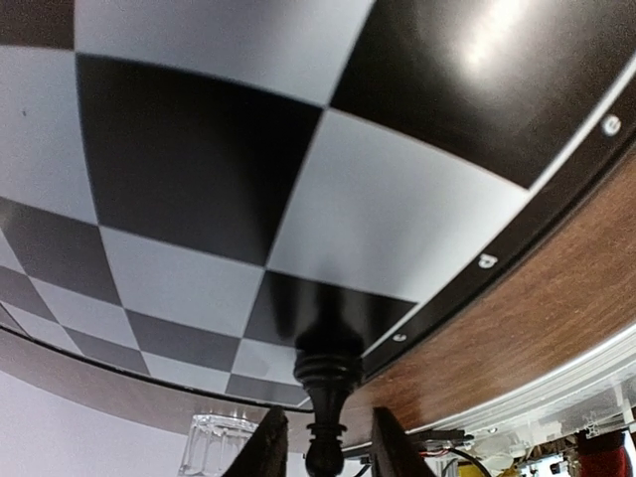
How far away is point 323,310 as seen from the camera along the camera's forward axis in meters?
0.07

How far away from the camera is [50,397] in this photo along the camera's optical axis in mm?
346

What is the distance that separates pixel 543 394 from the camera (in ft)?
0.64

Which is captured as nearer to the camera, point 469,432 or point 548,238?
point 548,238

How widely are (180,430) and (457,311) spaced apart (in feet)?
1.39

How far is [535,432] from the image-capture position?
0.36 metres

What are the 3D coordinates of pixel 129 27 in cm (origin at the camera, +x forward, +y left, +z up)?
(2.6, 2.1, 2.4)

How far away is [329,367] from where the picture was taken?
0.261 ft

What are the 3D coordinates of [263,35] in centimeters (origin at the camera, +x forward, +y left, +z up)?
(2.9, 0.6, 2.1)

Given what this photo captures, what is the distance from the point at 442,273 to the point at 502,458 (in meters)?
0.81

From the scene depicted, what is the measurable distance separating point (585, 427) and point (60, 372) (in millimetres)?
838

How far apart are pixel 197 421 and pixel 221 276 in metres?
0.25

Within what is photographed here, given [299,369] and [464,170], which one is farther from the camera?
[299,369]

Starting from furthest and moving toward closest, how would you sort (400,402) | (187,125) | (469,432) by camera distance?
1. (469,432)
2. (400,402)
3. (187,125)

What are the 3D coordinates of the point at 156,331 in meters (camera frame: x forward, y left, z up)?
(0.082, 0.047, -0.023)

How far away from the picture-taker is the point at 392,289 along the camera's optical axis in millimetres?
62

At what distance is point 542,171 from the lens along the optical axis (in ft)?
0.13

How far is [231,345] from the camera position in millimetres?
85

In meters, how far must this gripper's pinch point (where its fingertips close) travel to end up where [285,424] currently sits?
0.01

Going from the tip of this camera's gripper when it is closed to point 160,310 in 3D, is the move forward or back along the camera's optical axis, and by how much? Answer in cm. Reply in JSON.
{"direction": "back", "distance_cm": 2.1}

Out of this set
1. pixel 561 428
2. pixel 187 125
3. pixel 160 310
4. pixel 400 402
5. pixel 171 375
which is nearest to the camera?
pixel 187 125

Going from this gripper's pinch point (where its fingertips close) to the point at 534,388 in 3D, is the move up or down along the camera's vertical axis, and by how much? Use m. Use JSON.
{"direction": "down", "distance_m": 0.039}

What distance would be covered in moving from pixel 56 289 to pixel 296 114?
82 mm

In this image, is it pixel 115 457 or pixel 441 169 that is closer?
pixel 441 169

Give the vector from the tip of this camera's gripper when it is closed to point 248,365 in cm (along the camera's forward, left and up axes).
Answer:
(0.3, 2.5, 1.8)

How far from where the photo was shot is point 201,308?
0.07m

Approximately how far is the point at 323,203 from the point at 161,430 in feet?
1.64
